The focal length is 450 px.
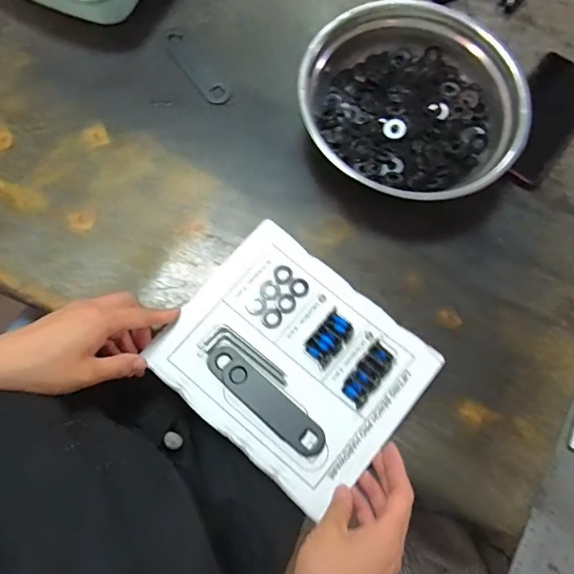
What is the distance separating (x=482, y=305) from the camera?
1.490 ft

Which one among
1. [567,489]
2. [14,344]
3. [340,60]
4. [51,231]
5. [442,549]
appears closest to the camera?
[14,344]

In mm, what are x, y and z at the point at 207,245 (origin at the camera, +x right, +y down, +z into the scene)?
(-82, -42, 465)

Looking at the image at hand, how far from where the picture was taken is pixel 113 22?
542mm

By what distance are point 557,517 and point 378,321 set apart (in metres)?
0.236

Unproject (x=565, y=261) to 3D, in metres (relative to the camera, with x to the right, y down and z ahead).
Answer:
(0.295, -0.027, 0.484)

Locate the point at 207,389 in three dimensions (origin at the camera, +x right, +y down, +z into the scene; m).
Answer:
(-0.074, 0.096, 0.417)

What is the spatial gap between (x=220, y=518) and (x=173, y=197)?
328 millimetres

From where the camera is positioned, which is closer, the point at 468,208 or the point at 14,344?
the point at 14,344

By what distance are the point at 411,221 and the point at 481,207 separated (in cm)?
8.0

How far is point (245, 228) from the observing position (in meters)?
0.477

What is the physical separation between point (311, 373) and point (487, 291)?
0.199 m

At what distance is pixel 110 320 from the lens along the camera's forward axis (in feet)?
1.184

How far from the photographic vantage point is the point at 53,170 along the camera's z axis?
484 mm

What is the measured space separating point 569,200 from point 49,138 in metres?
0.567

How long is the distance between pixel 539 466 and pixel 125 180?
0.497m

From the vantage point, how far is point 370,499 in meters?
0.386

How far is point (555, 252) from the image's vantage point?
19.12 inches

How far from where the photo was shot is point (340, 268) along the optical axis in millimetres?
464

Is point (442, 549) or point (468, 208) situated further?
point (442, 549)

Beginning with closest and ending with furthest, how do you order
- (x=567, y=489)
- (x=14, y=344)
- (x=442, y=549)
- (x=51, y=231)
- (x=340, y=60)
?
(x=14, y=344) → (x=567, y=489) → (x=51, y=231) → (x=340, y=60) → (x=442, y=549)

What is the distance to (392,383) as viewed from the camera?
42.0 cm

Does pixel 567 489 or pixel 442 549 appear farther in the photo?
pixel 442 549
